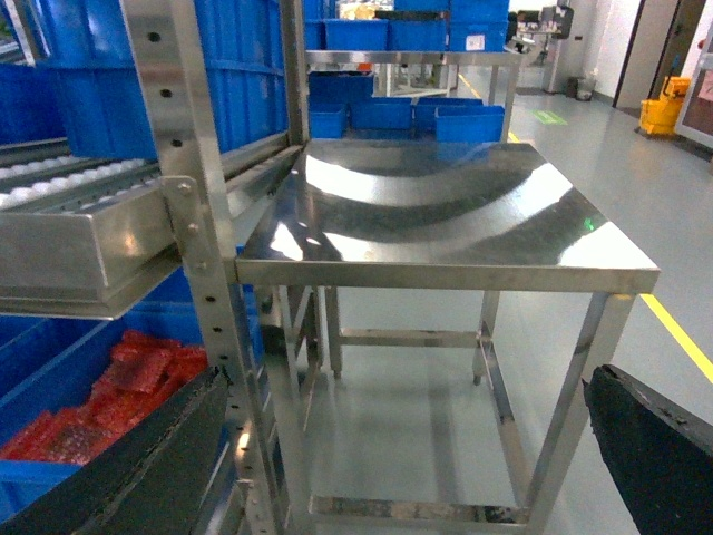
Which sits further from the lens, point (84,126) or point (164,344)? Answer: point (164,344)
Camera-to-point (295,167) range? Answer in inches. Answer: 36.4
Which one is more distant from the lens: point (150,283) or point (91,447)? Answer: point (91,447)
